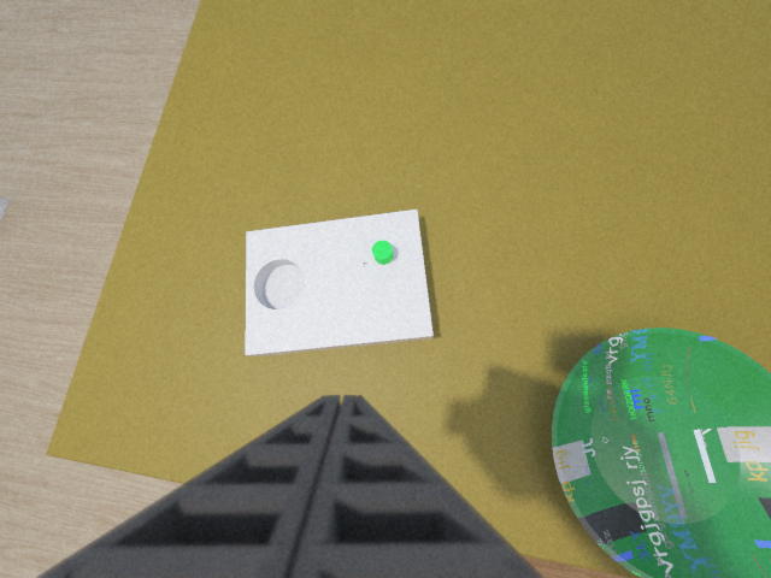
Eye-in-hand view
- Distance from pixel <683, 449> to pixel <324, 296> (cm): 32.8
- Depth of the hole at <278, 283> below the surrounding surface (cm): 1.8
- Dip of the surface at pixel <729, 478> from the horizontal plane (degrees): 0
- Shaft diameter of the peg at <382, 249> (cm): 1.8
